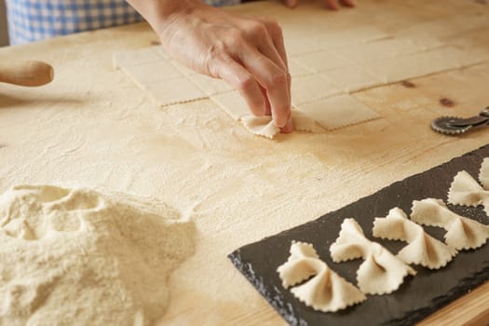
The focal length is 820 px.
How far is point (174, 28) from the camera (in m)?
0.89
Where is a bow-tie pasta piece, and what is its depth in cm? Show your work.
Pixel: (320, 281)
Opposite edges: (287, 260), (352, 305)
Apparent size = sqrt((352 - 287)**2 + (305 - 260)**2) = 79 px
Real size ~ 6.2 cm
Depth = focal length * real size / apparent size = 820 * 6.2 / 79 = 64.4 cm
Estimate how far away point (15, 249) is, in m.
0.64
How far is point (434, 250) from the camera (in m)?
0.68
